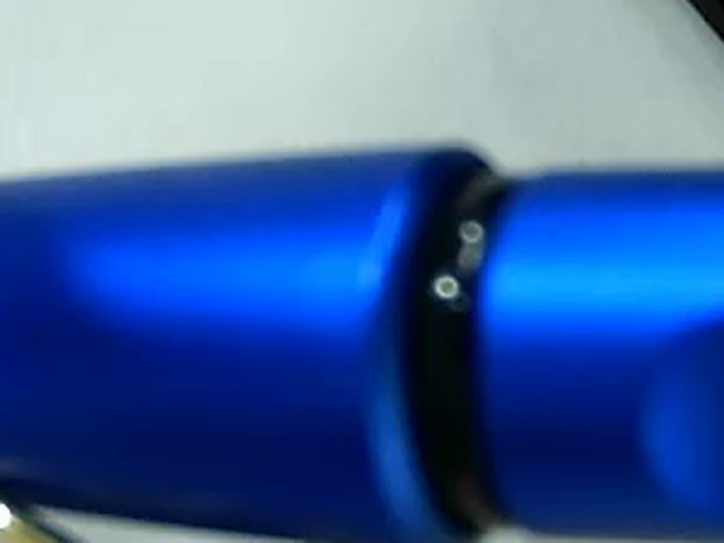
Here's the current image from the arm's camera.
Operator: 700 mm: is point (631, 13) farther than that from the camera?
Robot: no
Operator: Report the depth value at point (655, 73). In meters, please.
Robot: 0.414 m
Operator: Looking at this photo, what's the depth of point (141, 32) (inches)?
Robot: 14.2 in
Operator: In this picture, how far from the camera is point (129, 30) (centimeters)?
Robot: 36.0 cm
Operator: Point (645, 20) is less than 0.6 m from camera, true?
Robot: yes
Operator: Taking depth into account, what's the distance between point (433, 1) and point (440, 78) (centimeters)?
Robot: 2.3 cm
